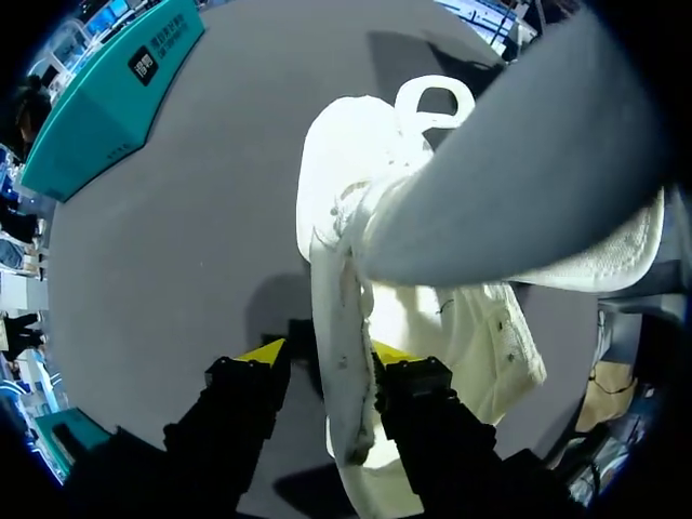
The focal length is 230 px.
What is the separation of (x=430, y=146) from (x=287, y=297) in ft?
0.588

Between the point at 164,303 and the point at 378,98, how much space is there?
0.288 meters

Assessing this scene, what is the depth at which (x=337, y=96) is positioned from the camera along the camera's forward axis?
0.192 m

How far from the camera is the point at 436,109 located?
0.192 metres

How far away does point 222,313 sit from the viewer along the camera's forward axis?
161 mm

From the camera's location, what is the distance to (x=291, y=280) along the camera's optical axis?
166 mm

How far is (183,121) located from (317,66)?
0.568 ft

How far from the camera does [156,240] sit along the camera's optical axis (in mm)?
169

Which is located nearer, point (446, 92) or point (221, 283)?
point (221, 283)

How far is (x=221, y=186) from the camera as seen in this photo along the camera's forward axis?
176mm

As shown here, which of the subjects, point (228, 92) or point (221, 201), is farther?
point (228, 92)

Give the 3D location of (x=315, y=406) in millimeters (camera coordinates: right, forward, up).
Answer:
(-18, 152, -115)

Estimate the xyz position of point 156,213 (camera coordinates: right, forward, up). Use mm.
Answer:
(-183, 173, 45)

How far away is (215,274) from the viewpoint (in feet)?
0.544

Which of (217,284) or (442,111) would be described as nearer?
(217,284)

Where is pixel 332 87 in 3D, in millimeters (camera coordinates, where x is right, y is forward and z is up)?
(-7, 194, 184)

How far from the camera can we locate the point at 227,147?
18.2 centimetres

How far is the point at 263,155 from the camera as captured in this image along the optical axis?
18.1cm

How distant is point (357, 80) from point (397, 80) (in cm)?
4.8

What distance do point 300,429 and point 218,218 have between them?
0.189m

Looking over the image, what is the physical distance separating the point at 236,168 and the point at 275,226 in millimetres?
71
